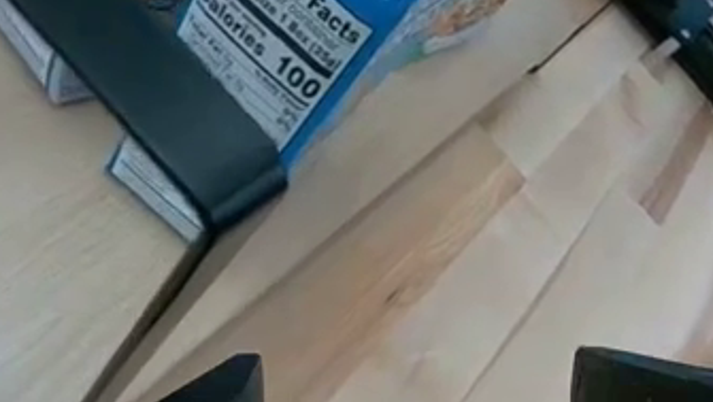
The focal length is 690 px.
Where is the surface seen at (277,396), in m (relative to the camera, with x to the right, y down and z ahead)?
(-0.029, 0.072, 0.249)

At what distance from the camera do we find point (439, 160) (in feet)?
1.224

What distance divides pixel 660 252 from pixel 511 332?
170mm

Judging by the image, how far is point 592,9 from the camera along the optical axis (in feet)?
1.935

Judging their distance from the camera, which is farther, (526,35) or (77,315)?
(526,35)

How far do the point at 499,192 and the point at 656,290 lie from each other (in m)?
0.126

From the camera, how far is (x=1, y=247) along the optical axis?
16.3cm

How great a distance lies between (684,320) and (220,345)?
0.308 meters

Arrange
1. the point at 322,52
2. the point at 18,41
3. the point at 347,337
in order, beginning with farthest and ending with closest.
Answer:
the point at 347,337 > the point at 18,41 > the point at 322,52

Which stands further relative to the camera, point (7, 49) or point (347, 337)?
point (347, 337)

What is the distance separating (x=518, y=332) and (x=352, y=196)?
127 millimetres

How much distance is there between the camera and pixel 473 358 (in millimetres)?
311

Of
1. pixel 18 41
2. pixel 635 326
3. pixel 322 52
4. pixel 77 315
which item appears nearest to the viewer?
pixel 322 52

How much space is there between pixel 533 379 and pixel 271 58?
9.64 inches

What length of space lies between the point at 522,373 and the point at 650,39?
16.33 inches

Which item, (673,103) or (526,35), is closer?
(526,35)

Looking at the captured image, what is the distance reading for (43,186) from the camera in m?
0.177

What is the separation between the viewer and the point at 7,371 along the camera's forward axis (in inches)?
5.88

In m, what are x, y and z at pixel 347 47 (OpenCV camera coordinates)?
(-0.002, -0.027, 0.124)

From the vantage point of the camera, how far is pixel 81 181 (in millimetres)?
183

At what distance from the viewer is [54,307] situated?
0.162 metres

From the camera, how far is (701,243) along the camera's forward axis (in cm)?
48.5

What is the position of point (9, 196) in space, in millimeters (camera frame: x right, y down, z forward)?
(-86, -1, 171)
